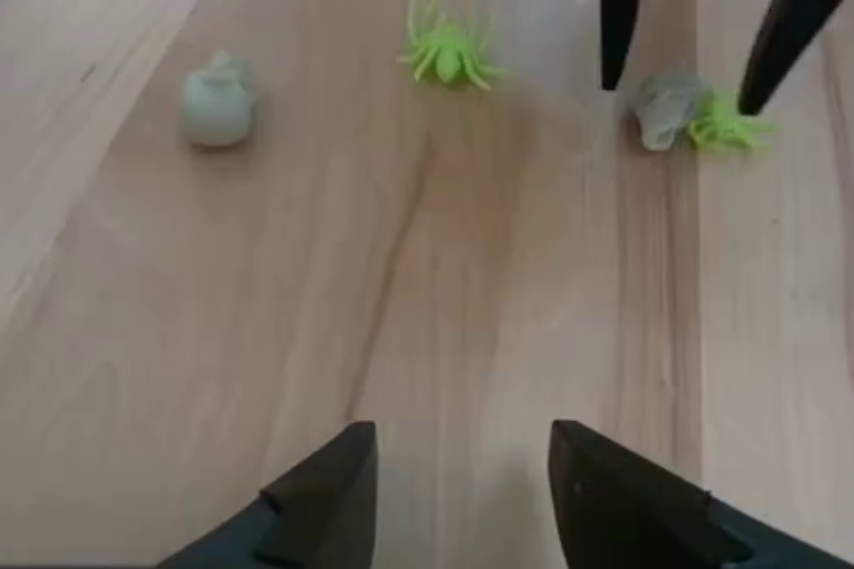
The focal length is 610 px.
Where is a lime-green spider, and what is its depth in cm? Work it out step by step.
Location: (723, 130)
Endpoints: (698, 111), (755, 149)
Size in the image = √((755 - 698)² + (149 - 111)²) = 69 px
Actual size ≈ 1.9 cm
Depth = focal length · actual size / size in the image = 610 · 1.9 / 69 = 16.8 cm
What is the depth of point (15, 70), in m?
0.144
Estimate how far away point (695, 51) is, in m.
0.185
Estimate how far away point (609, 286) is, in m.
0.144
